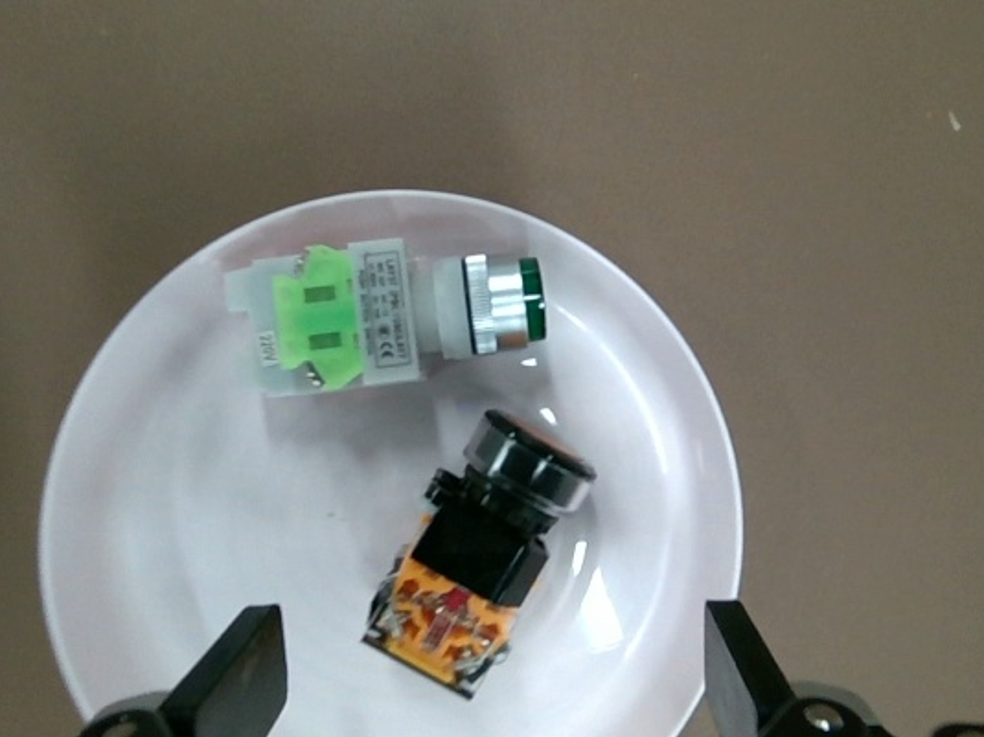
The alignment correction needed for the plate @ (203,498) in the tool frame is 0.084 m to the left and 0.015 m up.
